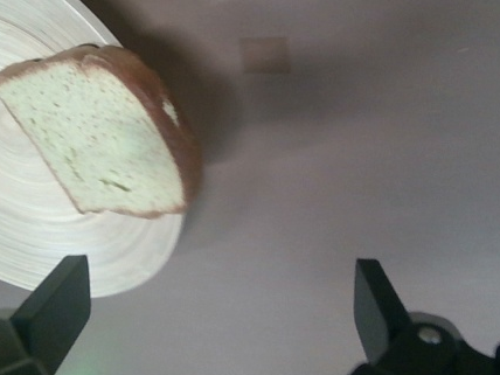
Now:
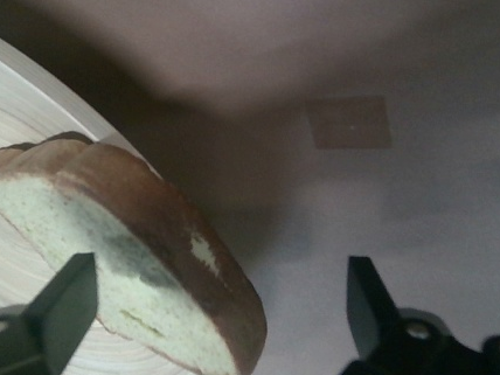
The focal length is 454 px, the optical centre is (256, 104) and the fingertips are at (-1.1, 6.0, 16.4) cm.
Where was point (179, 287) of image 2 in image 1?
[154, 131]
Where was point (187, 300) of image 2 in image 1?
[158, 142]
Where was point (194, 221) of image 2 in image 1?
[166, 93]
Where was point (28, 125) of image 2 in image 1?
[44, 44]
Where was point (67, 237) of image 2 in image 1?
[72, 115]
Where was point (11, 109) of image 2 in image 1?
[34, 30]
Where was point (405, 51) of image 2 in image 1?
[300, 9]
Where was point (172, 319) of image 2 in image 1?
[143, 165]
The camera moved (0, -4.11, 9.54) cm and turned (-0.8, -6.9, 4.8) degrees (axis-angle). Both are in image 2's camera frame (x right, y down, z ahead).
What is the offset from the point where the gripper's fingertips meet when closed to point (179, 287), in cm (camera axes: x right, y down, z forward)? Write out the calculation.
In image 1: (154, 131)
Lens distortion: small
Corrected for the turn = (154, 131) rotated by (0.8, 6.9, -4.8) degrees = (212, 130)
Shift in y = 130 - 287 = -157 px
Pixels from centre = 130 - 104 = 26 px
Depth = (focal length * move down - pixels from centre * move ahead) / shift = (454 * (-4.11) - 26 * 9.54) / (-157) = (-1865.94 - 248.04) / (-157) = -2113.98 / (-157) = 13.5 cm
Right of the camera = (x - centre x) * depth / focal length = (179 - 256) * 13.5 / 454 = -2.3 cm
Down from the camera = (y - centre y) * depth / focal length = (287 - 104) * 13.5 / 454 = 5.4 cm
From the fingertips = (right, down, depth) - fingertips = (-2.3, 5.4, 13.5) - (-1.1, 6.0, 16.4) = (-1.2, -0.6, -2.9) cm
Is that point where the fingertips would close? maybe
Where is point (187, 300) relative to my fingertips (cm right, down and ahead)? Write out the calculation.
In image 1: (158, 142)
Lens distortion: small
Corrected for the turn = (158, 142) rotated by (0.8, 6.9, -4.8) degrees = (217, 141)
Shift in y = 141 - 300 = -159 px
Pixels from centre = 141 - 104 = 37 px
Depth = (focal length * move down - pixels from centre * move ahead) / shift = (454 * (-4.11) - 37 * 9.54) / (-159) = (-1865.94 - 352.98) / (-159) = -2218.92 / (-159) = 14.0 cm
Right of the camera = (x - centre x) * depth / focal length = (187 - 256) * 14.0 / 454 = -2.1 cm
Down from the camera = (y - centre y) * depth / focal length = (300 - 104) * 14.0 / 454 = 6.0 cm
From the fingertips = (right, down, depth) - fingertips = (-2.1, 6.0, 14.0) - (-1.1, 6.0, 16.4) = (-1.0, 0.0, -2.4) cm
Is that point where the fingertips would close? yes
